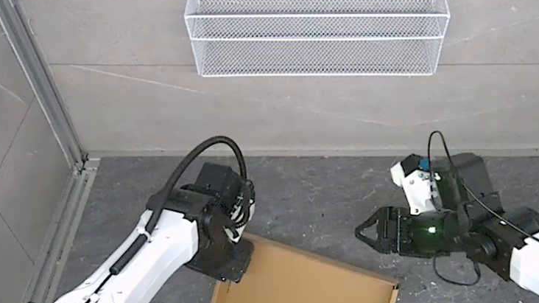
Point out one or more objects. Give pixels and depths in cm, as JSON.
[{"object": "white wire mesh basket", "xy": [235, 25], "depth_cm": 91.9}]
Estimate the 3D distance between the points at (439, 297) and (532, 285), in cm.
41.4
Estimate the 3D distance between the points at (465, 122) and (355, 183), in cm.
29.0
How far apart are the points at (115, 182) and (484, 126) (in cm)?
83.7
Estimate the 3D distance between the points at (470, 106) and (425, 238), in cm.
55.4
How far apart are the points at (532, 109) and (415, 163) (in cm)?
55.1
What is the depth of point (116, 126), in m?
1.22
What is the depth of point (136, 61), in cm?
108.2
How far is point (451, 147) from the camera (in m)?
1.27
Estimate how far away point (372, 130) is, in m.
1.22
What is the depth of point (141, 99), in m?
1.15
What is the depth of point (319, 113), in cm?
119.1
